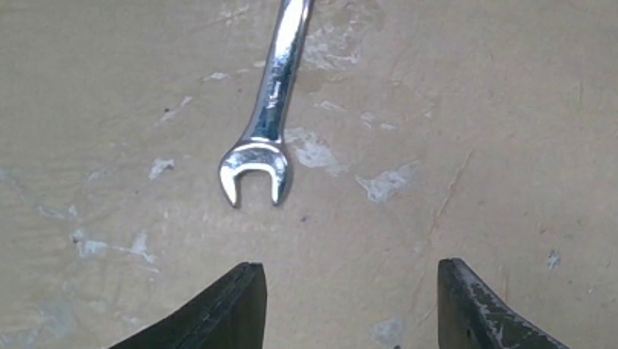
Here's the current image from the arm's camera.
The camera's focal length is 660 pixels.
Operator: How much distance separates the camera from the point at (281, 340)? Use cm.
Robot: 30.8 centimeters.
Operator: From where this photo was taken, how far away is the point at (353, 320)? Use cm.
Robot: 30.5 centimeters.
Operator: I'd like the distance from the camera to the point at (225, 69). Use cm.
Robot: 32.2 centimeters.
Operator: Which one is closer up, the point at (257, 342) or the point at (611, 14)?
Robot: The point at (257, 342).
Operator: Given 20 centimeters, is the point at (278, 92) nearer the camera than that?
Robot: No.
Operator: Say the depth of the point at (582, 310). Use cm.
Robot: 29.6 centimeters.
